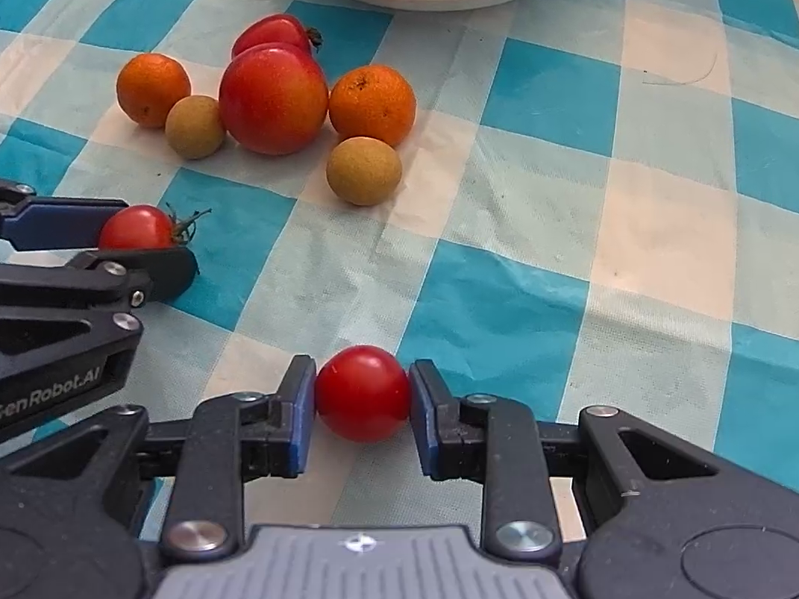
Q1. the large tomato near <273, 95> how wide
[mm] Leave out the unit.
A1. 41

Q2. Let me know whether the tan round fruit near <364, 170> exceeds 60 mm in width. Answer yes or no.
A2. no

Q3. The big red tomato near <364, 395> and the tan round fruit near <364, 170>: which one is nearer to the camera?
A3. big red tomato

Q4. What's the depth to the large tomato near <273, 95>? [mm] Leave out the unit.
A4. 194

